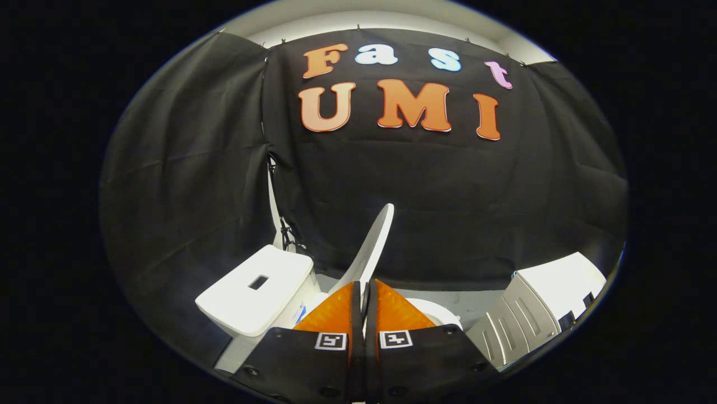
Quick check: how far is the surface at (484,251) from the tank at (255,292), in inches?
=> It comes to 50.2 in.
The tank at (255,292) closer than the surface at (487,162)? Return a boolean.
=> true
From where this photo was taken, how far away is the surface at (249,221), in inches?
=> 40.4 in.
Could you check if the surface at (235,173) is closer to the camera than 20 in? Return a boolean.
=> false
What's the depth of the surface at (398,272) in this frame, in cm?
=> 120.0 cm, roughly.
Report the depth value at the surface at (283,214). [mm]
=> Close to 1292 mm.
